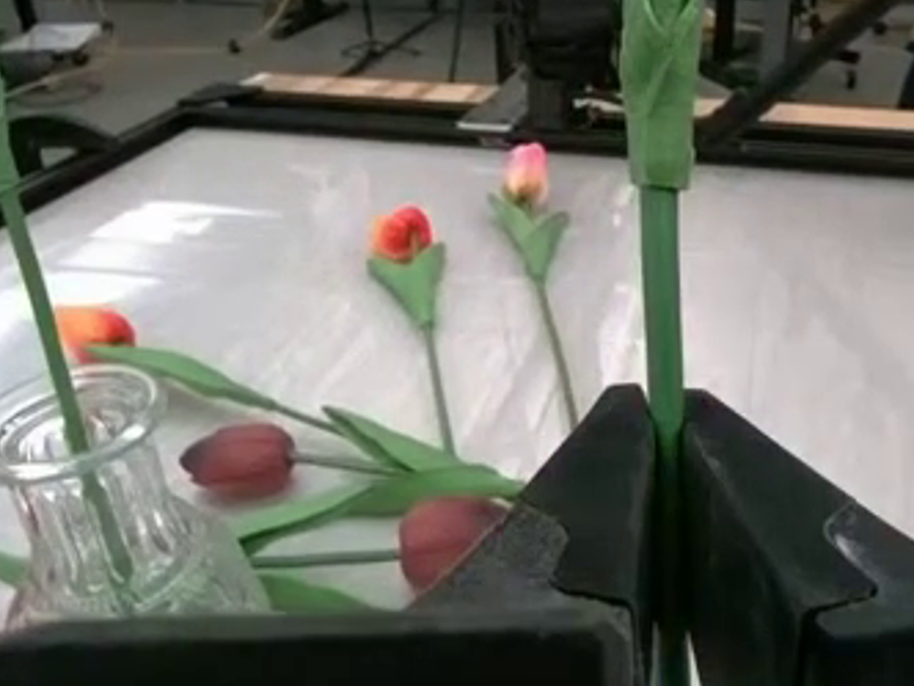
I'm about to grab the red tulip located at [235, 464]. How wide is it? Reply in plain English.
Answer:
About 0.044 m across.
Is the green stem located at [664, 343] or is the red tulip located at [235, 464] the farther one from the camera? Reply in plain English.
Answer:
The red tulip, by depth.
